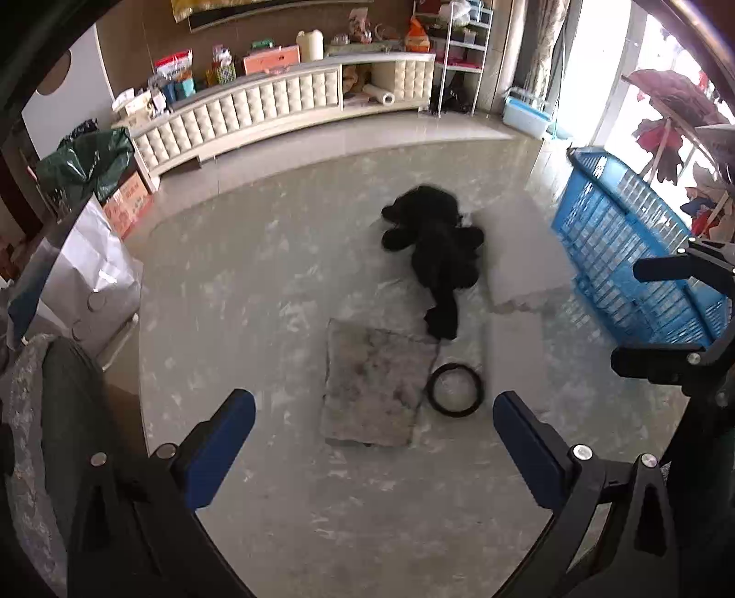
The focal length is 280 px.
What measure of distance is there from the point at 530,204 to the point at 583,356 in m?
0.17

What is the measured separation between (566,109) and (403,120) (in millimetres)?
1295

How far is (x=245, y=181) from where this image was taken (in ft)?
3.39

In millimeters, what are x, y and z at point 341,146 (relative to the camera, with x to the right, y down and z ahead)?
(-148, -768, 1172)

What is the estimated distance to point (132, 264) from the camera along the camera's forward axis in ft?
2.28

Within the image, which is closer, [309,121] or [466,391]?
[466,391]

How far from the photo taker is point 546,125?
4.224 ft

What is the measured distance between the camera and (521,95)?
52.57 inches

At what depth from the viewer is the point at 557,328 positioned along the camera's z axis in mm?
244

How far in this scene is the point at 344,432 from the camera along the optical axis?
0.627 ft

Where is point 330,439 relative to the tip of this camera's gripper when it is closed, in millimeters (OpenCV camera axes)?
(-32, 64, 65)

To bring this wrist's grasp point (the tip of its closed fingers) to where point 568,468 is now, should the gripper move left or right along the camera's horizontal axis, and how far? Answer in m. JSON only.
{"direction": "right", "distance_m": 0.054}

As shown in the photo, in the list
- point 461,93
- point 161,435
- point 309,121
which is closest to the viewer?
point 161,435

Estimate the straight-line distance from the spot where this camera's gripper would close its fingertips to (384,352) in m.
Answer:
0.10

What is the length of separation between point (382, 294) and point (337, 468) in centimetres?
15.6

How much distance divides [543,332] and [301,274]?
0.815 feet

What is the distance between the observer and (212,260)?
0.28 meters

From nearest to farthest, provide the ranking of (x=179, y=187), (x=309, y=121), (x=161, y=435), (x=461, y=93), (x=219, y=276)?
(x=161, y=435), (x=219, y=276), (x=179, y=187), (x=309, y=121), (x=461, y=93)

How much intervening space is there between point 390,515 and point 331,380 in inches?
4.58

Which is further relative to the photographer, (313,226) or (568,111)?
(568,111)

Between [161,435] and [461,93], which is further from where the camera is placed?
[461,93]

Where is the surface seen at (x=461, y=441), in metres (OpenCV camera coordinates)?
(0.070, 0.103, 0.195)

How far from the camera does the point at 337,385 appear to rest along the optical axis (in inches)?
8.38

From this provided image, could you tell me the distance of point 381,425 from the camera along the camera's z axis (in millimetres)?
194

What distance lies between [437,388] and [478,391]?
0.04 metres

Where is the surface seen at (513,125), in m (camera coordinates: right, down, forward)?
(0.946, -1.228, 1.416)

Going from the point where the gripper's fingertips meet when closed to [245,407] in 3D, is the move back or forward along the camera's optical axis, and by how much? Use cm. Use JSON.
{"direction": "back", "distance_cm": 3.5}
